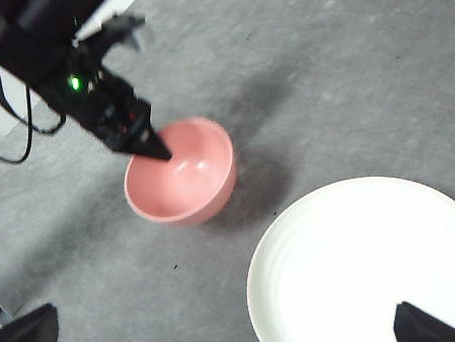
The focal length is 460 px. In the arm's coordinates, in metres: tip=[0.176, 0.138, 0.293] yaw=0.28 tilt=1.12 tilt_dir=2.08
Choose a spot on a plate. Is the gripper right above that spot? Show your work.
Plate: at (375, 286)
Going straight down, the gripper lands: below the picture
Gap right in the picture ~ 0.019 m
Gap up in the picture ~ 0.147 m
Picture right, in the arm's axes = (cos(yaw), sin(yaw)) = (cos(0.28), sin(0.28)) = (0.961, 0.276)
Picture up, in the arm's axes = (-sin(yaw), cos(yaw)) = (-0.276, 0.961)
Move = gap right * picture right + gap up * picture up = 0.019 * (0.961, 0.276) + 0.147 * (-0.276, 0.961) = (-0.022, 0.147) m
Goal = tip + move = (0.176, 0.138) + (-0.022, 0.147) = (0.154, 0.285) m
Distance to move = sqrt((-0.022)**2 + 0.147**2) = 0.149 m
Lined up (within 0.02 m)? 0.149 >= 0.02, so no
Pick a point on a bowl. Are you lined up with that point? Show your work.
Bowl: at (179, 172)
Going straight down, the gripper lands: below the picture
Gap right in the picture ~ -0.160 m
Gap up in the picture ~ 0.318 m
Picture right, in the arm's axes = (cos(yaw), sin(yaw)) = (cos(0.28), sin(0.28)) = (0.961, 0.276)
Picture up, in the arm's axes = (-sin(yaw), cos(yaw)) = (-0.276, 0.961)
Move = gap right * picture right + gap up * picture up = -0.160 * (0.961, 0.276) + 0.318 * (-0.276, 0.961) = (-0.242, 0.261) m
Goal = tip + move = (0.176, 0.138) + (-0.242, 0.261) = (-0.066, 0.399) m
Distance to move = sqrt((-0.242)**2 + 0.261**2) = 0.356 m
Lined up (within 0.02 m)? 0.356 >= 0.02, so no
